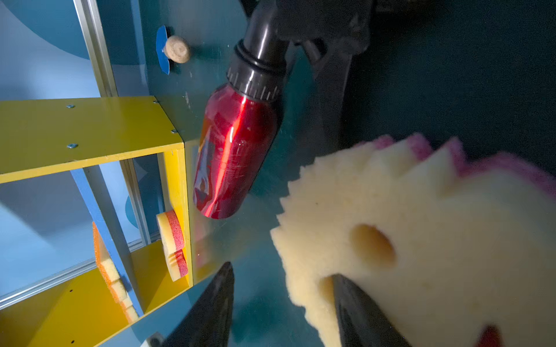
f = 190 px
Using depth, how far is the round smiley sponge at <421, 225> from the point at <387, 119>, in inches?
1.7

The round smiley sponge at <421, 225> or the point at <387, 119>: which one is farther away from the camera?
point at <387, 119>

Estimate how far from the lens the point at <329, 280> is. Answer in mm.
88

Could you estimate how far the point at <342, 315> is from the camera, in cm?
8.3

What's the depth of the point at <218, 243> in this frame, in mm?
321

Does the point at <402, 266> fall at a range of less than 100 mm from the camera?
yes

